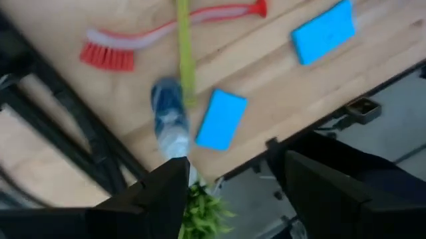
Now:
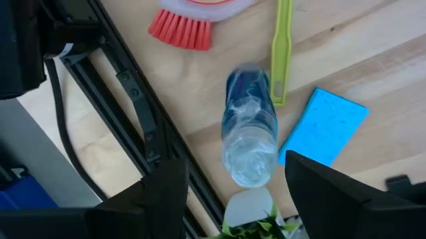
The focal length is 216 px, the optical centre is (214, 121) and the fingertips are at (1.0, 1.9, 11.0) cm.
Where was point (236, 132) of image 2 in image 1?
[165, 133]
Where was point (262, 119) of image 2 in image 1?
[179, 121]
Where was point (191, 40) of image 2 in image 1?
[118, 64]
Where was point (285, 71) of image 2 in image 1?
[192, 80]
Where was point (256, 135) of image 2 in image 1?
[176, 132]
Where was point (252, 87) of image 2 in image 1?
[170, 100]
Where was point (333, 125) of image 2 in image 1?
[227, 113]
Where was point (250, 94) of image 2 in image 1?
[170, 106]
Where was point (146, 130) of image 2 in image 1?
[90, 138]
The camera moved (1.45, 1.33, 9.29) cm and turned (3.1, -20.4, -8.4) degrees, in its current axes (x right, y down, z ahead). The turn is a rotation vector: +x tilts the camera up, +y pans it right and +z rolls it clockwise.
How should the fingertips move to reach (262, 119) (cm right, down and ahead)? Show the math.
In image 1: (179, 121)
Lens distortion: small
Without the rotation = (179, 121) rotated by (-3.1, 20.4, 8.4) degrees = (256, 133)
Parallax in y = 133 - 119 = 14 px
Pixels from centre = 133 - 121 = 12 px
Depth = (focal length * move down - pixels from centre * move ahead) / parallax = (216 * 1.33 - 12 * 9.29) / 14 = (287.28 - 111.48) / 14 = 175.8 / 14 = 12.6 cm
Right of the camera = (x - centre x) * depth / focal length = (262 - 214) * 12.6 / 216 = 2.8 cm
Down from the camera = (y - centre y) * depth / focal length = (119 - 121) * 12.6 / 216 = -0.1 cm
Offset = (right, down, depth) - fingertips = (2.8, -0.1, 12.6) - (1.0, 1.9, 11.0) = (1.8, -2.0, 1.6) cm
Between the fingers? no
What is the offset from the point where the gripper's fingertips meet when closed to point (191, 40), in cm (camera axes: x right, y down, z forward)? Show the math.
In image 1: (118, 64)
Lens distortion: small
Without the rotation = (118, 64) rotated by (-3.1, 20.4, 8.4) degrees = (208, 74)
Parallax in y = 74 - 40 = 34 px
Pixels from centre = 74 - 121 = -47 px
Depth = (focal length * move down - pixels from centre * move ahead) / parallax = (216 * 1.33 - (-47) * 9.29) / 34 = (287.28 - (-436.63)) / 34 = 723.91 / 34 = 21.3 cm
Right of the camera = (x - centre x) * depth / focal length = (191 - 214) * 21.3 / 216 = -2.3 cm
Down from the camera = (y - centre y) * depth / focal length = (40 - 121) * 21.3 / 216 = -8.0 cm
Offset = (right, down, depth) - fingertips = (-2.3, -8.0, 21.3) - (1.0, 1.9, 11.0) = (-3.3, -9.9, 10.3) cm
Between the fingers? no
